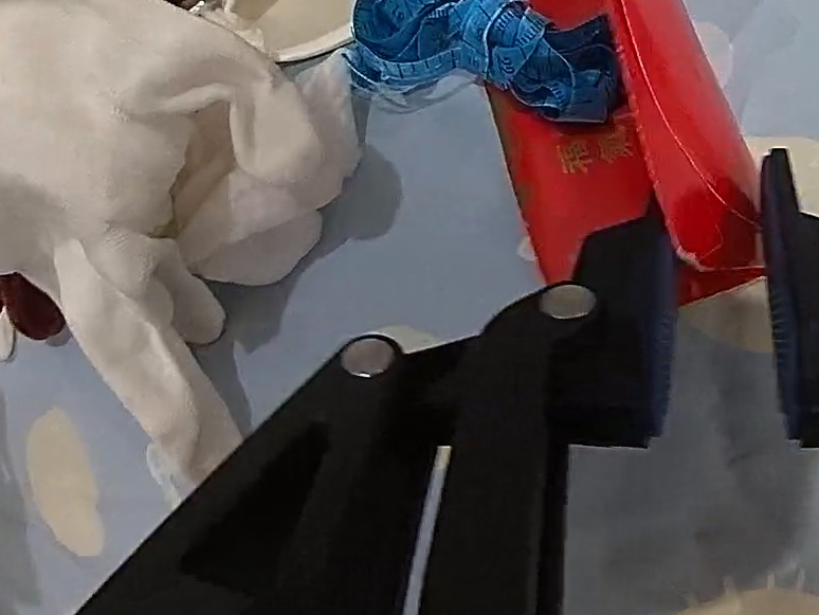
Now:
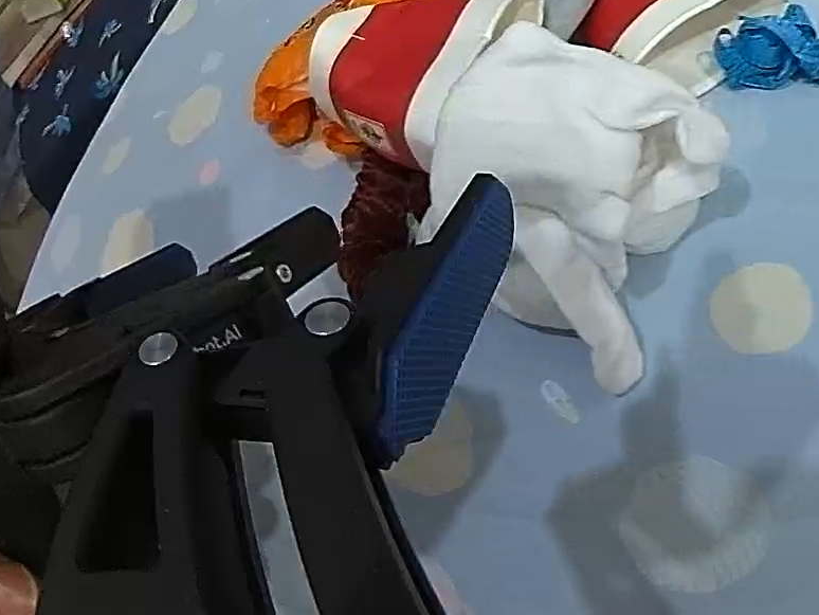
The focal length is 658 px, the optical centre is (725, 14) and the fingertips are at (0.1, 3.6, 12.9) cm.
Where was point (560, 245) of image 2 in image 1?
[91, 284]
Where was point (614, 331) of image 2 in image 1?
[185, 412]
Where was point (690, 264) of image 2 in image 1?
[309, 306]
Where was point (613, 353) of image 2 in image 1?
[184, 442]
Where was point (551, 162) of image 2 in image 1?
[36, 165]
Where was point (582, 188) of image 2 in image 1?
[81, 212]
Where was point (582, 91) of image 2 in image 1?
[89, 51]
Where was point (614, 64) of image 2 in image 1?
[142, 7]
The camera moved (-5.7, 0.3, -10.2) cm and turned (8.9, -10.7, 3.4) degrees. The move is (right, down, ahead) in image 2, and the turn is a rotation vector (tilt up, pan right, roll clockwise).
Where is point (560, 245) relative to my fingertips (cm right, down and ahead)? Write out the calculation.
In image 1: (91, 284)
Lens distortion: too large to triangulate
Estimated depth ≈ 18.8 cm
Right of the camera ≈ -5.0 cm
Down from the camera ≈ 7.1 cm
Offset = (right, down, depth) - fingertips = (-5.0, 7.1, 18.8) - (0.1, 3.6, 12.9) = (-5.1, 3.5, 5.9) cm
Between the fingers? no
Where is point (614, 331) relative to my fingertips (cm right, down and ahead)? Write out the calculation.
In image 1: (185, 412)
Lens distortion: too large to triangulate
Estimated depth ≈ 18.7 cm
Right of the camera ≈ -3.5 cm
Down from the camera ≈ 10.0 cm
Offset = (right, down, depth) - fingertips = (-3.5, 10.0, 18.7) - (0.1, 3.6, 12.9) = (-3.6, 6.4, 5.8) cm
Between the fingers? no
